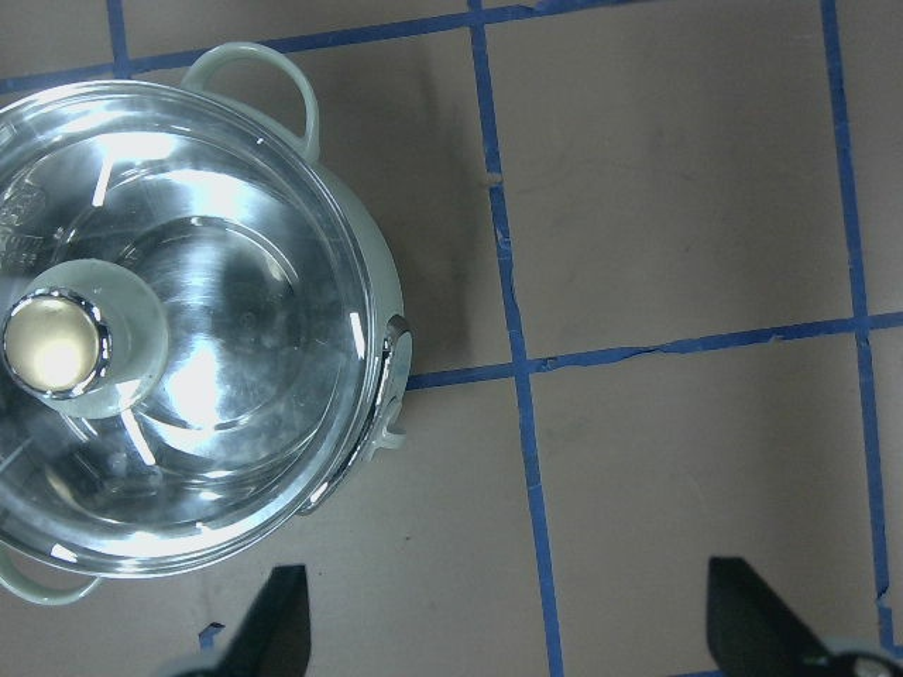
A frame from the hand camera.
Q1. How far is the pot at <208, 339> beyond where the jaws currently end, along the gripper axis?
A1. 0.194 m

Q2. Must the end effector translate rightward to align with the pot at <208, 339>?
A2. no

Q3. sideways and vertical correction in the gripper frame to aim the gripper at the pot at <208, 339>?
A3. left: 0.144 m, up: 0.036 m

